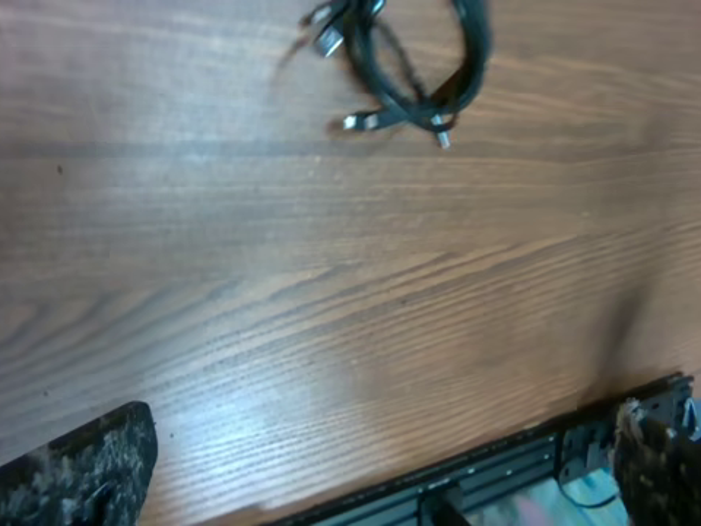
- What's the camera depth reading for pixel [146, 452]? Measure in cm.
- 9.6 cm
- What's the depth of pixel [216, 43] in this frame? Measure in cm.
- 29.6 cm
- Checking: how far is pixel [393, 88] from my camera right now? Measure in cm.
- 34.4 cm
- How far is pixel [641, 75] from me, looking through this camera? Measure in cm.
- 45.2 cm
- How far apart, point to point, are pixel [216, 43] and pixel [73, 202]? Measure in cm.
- 12.6 cm
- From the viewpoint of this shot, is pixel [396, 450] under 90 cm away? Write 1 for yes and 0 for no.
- 1
